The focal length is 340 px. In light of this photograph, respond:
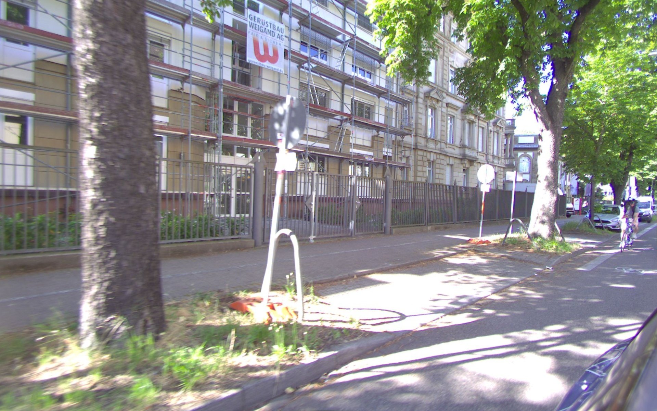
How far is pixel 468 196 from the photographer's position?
655 inches

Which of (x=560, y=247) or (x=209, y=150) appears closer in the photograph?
(x=560, y=247)

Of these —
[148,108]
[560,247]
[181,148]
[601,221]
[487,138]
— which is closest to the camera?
[148,108]

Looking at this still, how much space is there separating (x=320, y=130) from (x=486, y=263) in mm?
11715

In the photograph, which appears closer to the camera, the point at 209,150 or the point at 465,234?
the point at 465,234

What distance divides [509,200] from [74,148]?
2124cm

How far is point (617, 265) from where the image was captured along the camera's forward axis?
8.45 m

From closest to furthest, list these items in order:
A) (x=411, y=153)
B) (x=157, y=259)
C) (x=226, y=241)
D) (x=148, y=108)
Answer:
(x=148, y=108) < (x=157, y=259) < (x=226, y=241) < (x=411, y=153)

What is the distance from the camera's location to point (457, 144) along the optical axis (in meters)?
27.8

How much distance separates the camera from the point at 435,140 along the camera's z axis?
83.4 ft

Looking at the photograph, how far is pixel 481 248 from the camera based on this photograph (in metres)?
9.83

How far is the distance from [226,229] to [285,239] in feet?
6.51

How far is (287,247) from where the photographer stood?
8.49 meters

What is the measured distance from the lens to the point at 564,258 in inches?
358

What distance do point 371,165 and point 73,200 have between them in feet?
48.8

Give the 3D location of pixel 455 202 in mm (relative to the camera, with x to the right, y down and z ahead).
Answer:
(6087, 46, 15708)

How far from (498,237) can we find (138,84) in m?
11.4

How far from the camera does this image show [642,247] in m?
11.7

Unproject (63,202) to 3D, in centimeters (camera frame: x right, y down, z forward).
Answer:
(-807, 4, 1053)

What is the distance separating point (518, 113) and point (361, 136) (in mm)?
10245

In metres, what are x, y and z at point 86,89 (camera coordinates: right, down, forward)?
(-1.86, -0.85, 2.66)

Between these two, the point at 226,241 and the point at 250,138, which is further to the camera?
the point at 250,138

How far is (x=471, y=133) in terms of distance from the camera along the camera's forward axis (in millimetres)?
29848
